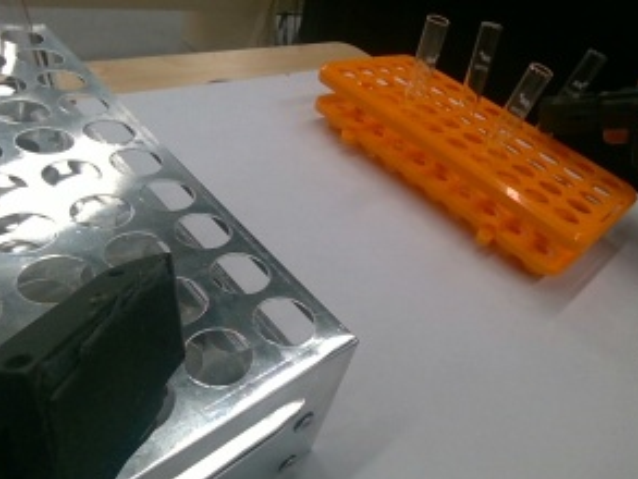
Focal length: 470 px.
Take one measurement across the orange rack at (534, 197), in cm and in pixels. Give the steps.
Actual size ≈ 23.6 cm
Edge pixels: (321, 73), (597, 239)
Apparent size = √((597 − 321)² + (239 − 73)²) = 322 px
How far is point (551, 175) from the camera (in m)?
0.335
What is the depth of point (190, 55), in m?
0.486
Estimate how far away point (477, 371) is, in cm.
24.6
